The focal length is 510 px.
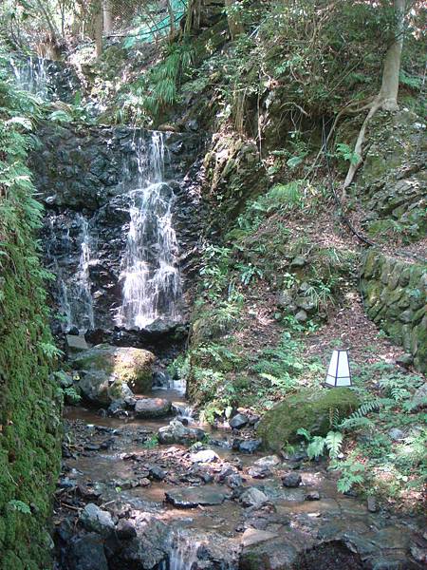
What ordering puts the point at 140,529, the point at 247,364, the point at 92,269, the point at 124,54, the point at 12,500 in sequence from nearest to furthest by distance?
1. the point at 12,500
2. the point at 140,529
3. the point at 247,364
4. the point at 92,269
5. the point at 124,54

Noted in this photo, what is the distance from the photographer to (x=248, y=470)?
561 cm

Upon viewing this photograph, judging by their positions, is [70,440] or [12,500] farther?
[70,440]

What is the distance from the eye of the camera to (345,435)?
5805 mm

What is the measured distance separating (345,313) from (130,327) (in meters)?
4.33

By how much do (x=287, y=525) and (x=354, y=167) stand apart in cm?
733

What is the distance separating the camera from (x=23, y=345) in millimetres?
3791

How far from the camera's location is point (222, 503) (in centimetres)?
492

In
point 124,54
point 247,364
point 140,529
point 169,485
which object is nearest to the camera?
point 140,529

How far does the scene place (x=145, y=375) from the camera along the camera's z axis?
8.35 meters

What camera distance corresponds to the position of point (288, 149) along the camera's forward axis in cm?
1112

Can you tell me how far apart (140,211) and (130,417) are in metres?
5.65

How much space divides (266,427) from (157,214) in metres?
6.60

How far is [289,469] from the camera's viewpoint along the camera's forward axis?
18.4 feet

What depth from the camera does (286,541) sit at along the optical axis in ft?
13.9

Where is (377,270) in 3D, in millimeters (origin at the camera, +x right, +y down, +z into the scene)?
(2642, -237, 8266)

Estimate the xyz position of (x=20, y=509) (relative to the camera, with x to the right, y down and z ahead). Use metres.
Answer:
(-1.09, 1.27, 2.89)

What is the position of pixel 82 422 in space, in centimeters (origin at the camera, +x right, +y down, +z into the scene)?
(-179, 187, 697)

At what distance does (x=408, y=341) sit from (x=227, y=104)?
7.23 m

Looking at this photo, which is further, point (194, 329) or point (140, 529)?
point (194, 329)

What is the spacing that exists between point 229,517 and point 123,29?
19.6m

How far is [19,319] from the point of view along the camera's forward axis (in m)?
3.90

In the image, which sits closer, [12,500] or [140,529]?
[12,500]
